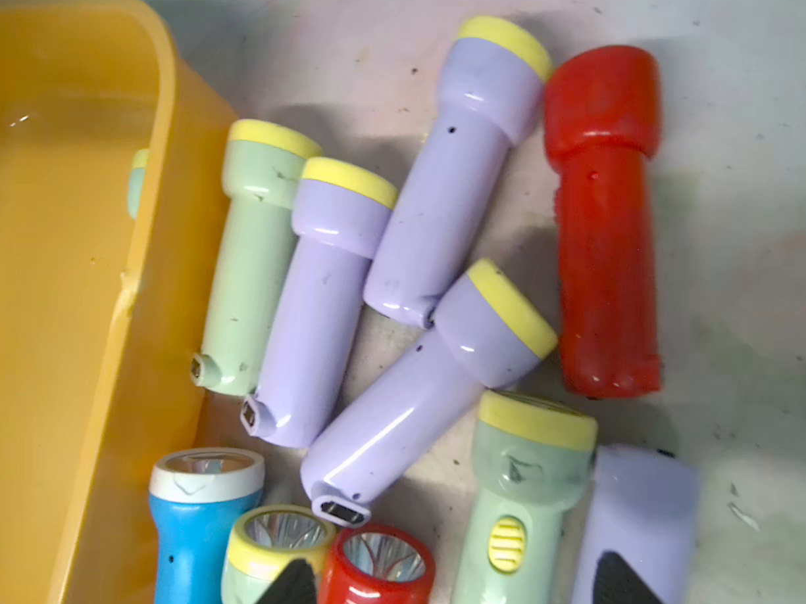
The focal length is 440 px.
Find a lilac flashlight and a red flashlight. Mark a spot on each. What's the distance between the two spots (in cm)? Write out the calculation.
Lilac flashlight: at (487, 340), depth ≈ 17.0 cm
Red flashlight: at (601, 118), depth ≈ 16.6 cm
Difference in the image plane ≈ 8.9 cm
Depth difference = 17.0 - 16.6 = 0.4 cm
Straight-line distance = √(difference in the image plane² + depth difference²) = √(8.9² + 0.4²) = 8.9 cm
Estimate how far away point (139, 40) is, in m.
0.217
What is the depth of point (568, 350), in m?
0.172
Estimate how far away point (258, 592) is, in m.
0.179
